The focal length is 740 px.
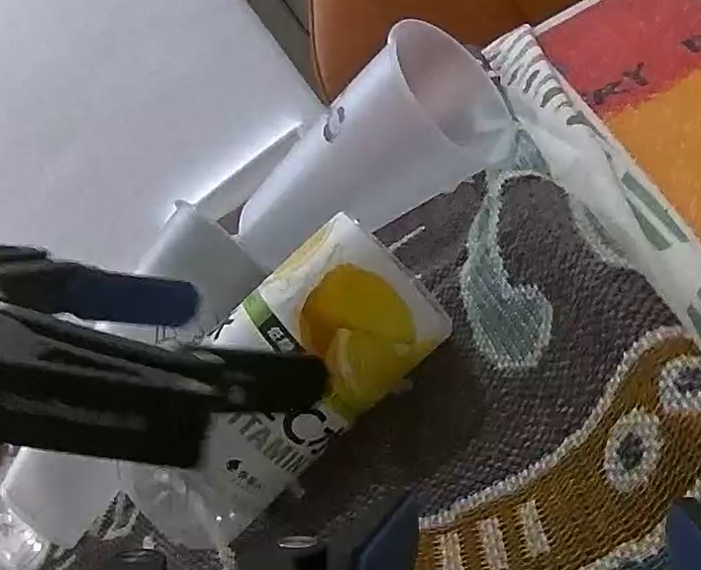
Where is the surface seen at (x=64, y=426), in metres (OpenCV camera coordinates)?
(-0.065, 0.029, 0.154)

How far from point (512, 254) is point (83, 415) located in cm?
16.2

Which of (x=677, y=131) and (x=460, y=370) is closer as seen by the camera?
(x=460, y=370)

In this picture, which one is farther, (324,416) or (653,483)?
(324,416)

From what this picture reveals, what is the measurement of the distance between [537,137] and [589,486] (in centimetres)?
21.0

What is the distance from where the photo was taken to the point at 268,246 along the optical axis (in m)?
0.385

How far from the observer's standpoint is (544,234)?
0.248 m

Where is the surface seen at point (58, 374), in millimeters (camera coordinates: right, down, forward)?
(-65, 18, 152)

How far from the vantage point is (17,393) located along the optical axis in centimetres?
15.0

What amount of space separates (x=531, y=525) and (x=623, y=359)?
51 millimetres

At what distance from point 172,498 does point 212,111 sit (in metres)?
1.662

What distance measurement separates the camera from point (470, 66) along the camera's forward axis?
0.361 m

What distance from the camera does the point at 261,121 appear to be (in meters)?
1.831

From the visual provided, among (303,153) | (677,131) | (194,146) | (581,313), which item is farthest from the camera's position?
(194,146)

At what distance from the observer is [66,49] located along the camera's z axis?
1732 millimetres

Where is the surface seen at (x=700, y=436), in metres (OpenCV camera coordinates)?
(0.076, 0.033, 0.147)

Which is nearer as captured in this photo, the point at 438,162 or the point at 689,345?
the point at 689,345

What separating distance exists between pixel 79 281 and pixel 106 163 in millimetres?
1735

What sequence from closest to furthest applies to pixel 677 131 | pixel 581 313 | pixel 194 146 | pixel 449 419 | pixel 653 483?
pixel 653 483 → pixel 581 313 → pixel 449 419 → pixel 677 131 → pixel 194 146

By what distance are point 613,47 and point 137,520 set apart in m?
0.391

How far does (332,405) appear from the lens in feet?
0.820

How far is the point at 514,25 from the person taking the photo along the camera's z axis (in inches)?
31.37

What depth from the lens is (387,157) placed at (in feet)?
1.156
